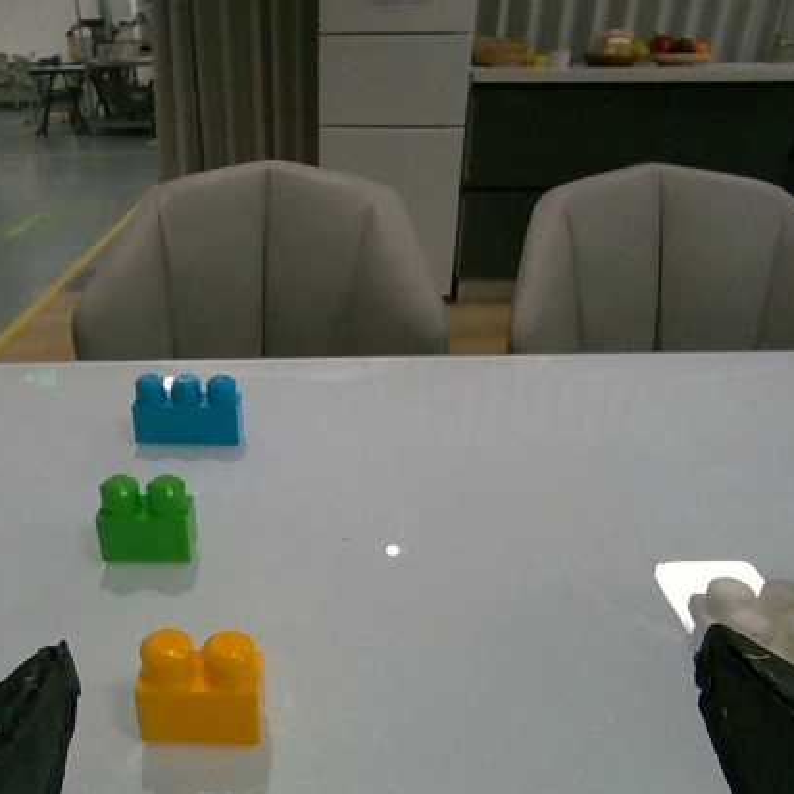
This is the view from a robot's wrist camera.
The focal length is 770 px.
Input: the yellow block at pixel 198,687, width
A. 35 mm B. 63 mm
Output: B. 63 mm
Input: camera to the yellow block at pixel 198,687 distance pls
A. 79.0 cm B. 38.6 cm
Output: B. 38.6 cm
